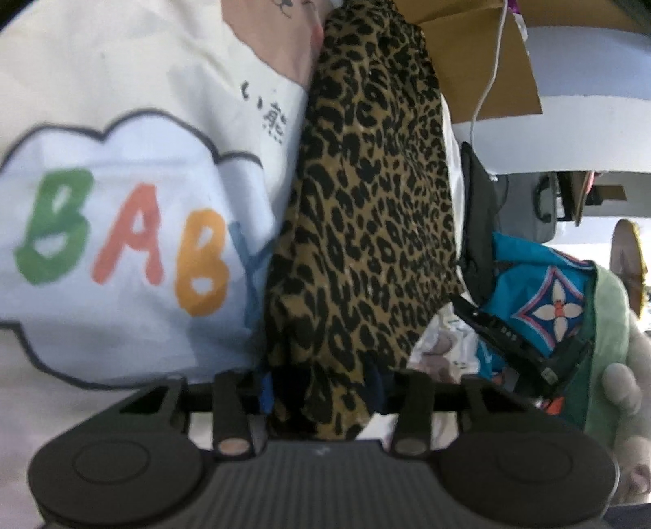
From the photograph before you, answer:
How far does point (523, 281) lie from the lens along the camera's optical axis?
62.8cm

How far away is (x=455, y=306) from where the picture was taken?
15.98 inches

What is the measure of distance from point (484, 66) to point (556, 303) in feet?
1.792

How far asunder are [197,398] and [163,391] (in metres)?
0.012

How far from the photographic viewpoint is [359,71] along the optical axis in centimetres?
18.0

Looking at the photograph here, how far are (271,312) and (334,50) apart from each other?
19.8 cm

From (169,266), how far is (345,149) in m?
0.135

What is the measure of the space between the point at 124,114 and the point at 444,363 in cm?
39.1

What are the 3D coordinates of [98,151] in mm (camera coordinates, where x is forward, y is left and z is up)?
(86, 87, 56)

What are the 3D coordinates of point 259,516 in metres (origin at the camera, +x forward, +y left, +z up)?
(0.041, 0.010, -0.038)

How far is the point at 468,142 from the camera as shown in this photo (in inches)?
24.61

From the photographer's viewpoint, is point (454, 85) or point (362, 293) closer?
point (362, 293)

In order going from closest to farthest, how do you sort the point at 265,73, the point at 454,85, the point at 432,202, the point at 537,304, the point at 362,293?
the point at 265,73
the point at 362,293
the point at 432,202
the point at 454,85
the point at 537,304

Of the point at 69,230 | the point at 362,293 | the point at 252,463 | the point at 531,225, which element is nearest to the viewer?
the point at 252,463

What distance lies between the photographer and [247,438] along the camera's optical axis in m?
0.065

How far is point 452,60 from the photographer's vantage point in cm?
42.6

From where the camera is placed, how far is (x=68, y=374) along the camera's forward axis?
0.080m

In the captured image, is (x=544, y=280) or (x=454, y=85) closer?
(x=454, y=85)

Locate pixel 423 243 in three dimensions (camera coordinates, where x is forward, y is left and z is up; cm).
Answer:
(31.3, -11.2, 5.5)

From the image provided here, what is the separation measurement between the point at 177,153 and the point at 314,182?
0.255 feet

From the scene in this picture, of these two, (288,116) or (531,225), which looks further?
(531,225)

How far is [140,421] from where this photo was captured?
0.064 metres

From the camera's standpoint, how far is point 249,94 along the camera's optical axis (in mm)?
141
